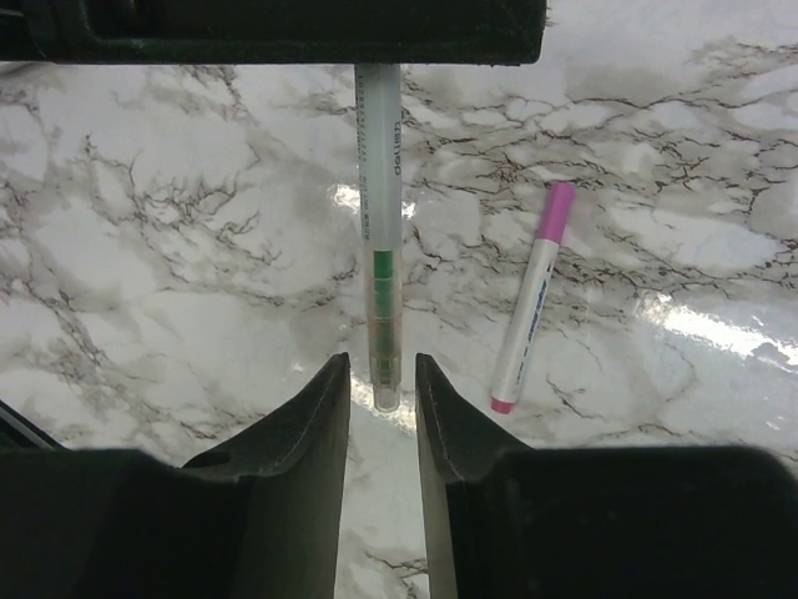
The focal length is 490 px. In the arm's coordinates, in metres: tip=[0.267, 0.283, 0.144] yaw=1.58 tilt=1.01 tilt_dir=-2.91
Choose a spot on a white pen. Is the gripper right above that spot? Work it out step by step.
White pen: pixel (511, 367)
Where the gripper would land: (467, 359)
Offset right in the image ~ 0.025 m
Offset up in the image ~ -0.003 m
Image right, in the arm's axes = (cos(yaw), sin(yaw)) = (cos(1.58), sin(1.58)) = (-0.009, 1.000)
Image up, in the arm's axes = (-sin(yaw), cos(yaw)) = (-1.000, -0.009)
Move = offset right * image right + offset up * image up = 0.025 * (-0.009, 1.000) + (-0.003) * (-1.000, -0.009) = (0.003, 0.025) m
New position = tip + move = (0.267, 0.283) + (0.003, 0.025) = (0.270, 0.308) m
Length of the move = sqrt(0.003**2 + 0.025**2) = 0.025 m
Lined up (within 0.02 m)? 0.025 >= 0.02, so no
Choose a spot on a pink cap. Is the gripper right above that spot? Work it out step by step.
Pink cap: pixel (561, 194)
Where the gripper would land: (467, 359)
Offset right in the image ~ 0.054 m
Offset up in the image ~ 0.086 m
Image right, in the arm's axes = (cos(yaw), sin(yaw)) = (cos(1.58), sin(1.58)) = (-0.009, 1.000)
Image up, in the arm's axes = (-sin(yaw), cos(yaw)) = (-1.000, -0.009)
Move = offset right * image right + offset up * image up = 0.054 * (-0.009, 1.000) + 0.086 * (-1.000, -0.009) = (-0.086, 0.053) m
New position = tip + move = (0.267, 0.283) + (-0.086, 0.053) = (0.181, 0.336) m
Length of the move = sqrt((-0.086)**2 + 0.053**2) = 0.101 m
Lined up (within 0.02 m)? 0.101 >= 0.02, so no
